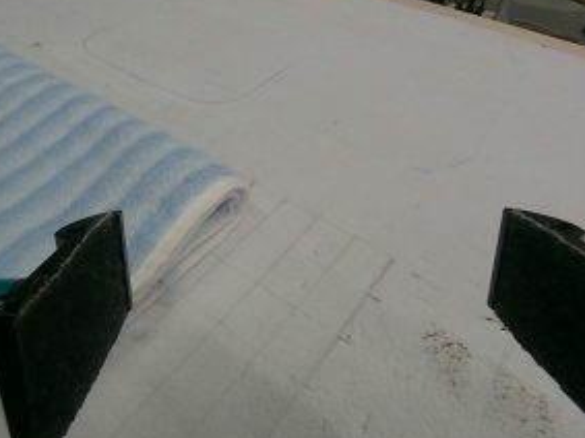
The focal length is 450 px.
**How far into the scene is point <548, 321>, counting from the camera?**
Somewhere near 8.5 centimetres.

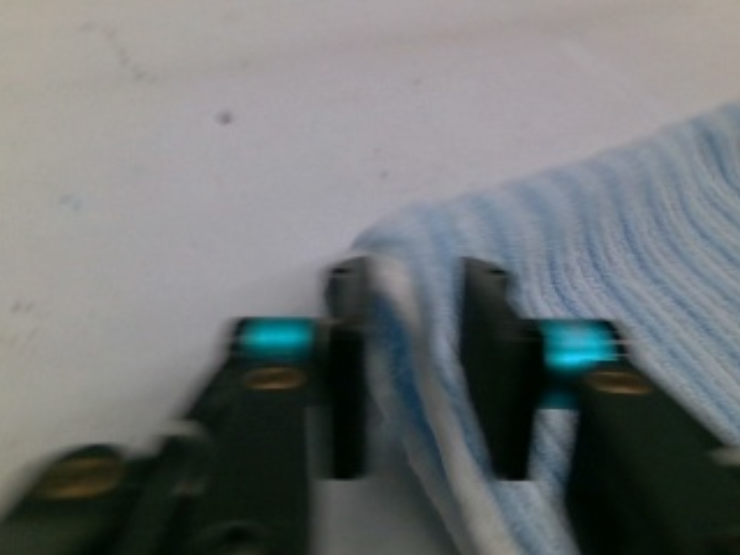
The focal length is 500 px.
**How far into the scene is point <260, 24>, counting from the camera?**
Somewhere near 21.5 centimetres.

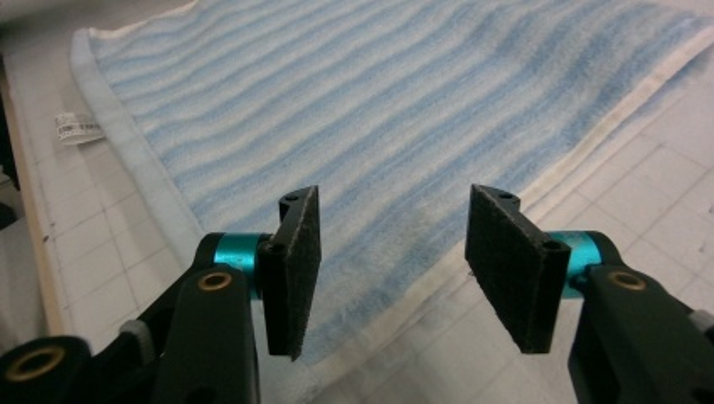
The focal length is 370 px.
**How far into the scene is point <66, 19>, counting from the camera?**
Somewhere near 28.1 centimetres.

